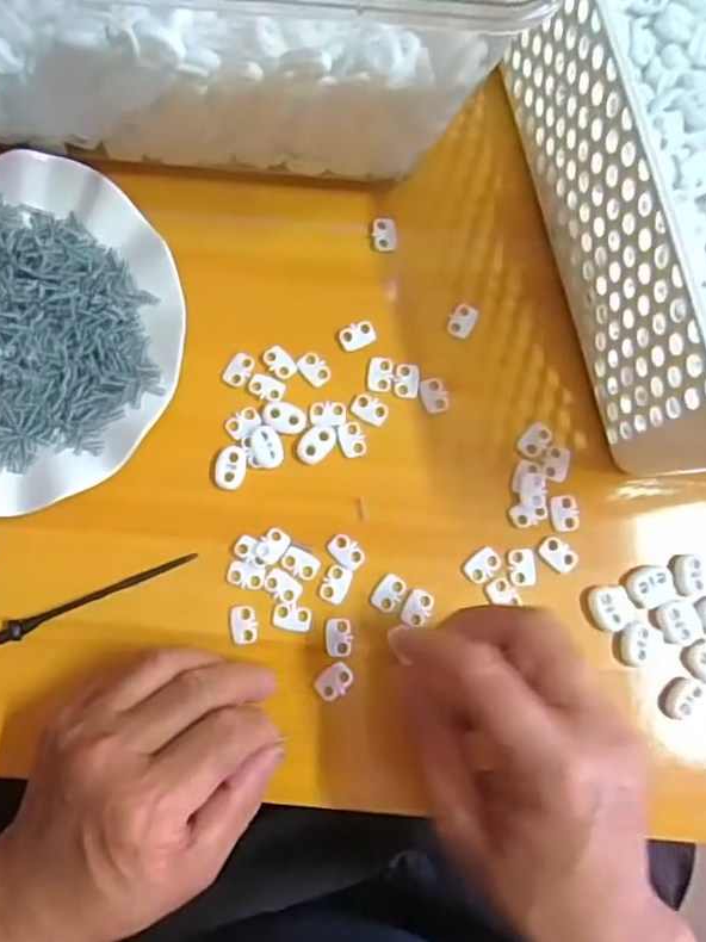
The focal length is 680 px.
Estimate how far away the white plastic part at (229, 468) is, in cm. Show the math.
Edge pixels: (231, 445), (231, 490)
True size ~ 2.3 cm
Size in pixels = 490 - 445 = 45 px
Depth = focal length * true size / size in pixels = 680 * 2.3 / 45 = 34.8 cm
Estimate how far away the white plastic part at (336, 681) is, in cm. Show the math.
Edge pixels: (319, 697), (350, 668)
True size ~ 2.1 cm
Size in pixels = sqrt((350 - 319)**2 + (697 - 668)**2) = 42 px
Depth = focal length * true size / size in pixels = 680 * 2.1 / 42 = 34.0 cm
